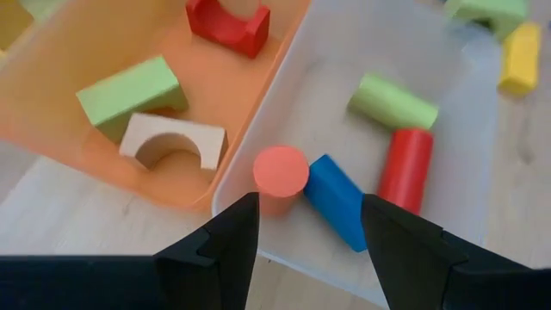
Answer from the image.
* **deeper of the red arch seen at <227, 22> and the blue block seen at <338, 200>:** The red arch.
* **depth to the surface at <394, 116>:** 21.1 centimetres.
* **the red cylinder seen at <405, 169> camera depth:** 18.7 centimetres.
